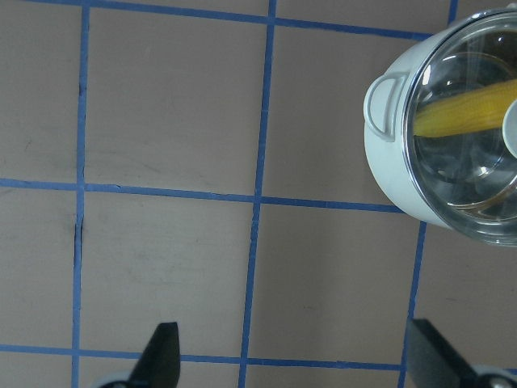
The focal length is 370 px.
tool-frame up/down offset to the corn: 0.125 m up.
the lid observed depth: 0.485 m.
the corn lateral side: Right.
